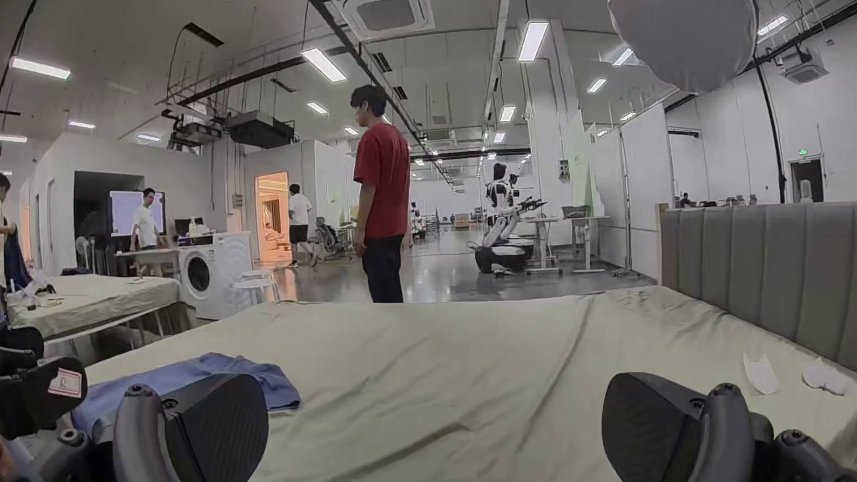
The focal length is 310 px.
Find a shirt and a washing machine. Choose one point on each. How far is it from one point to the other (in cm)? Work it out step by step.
Shirt: at (382, 157), depth ≈ 164.8 cm
Washing machine: at (209, 269), depth ≈ 237.7 cm
Difference across the image ≈ 197.4 cm
Depth difference = 237.7 − 164.8 = 72.9 cm
Distance = √(difference across the image² + depth difference²) = √(197.4² + 72.9²) = 210.4 cm
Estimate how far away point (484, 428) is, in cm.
45.5
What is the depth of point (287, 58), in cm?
606.7
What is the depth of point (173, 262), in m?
2.427
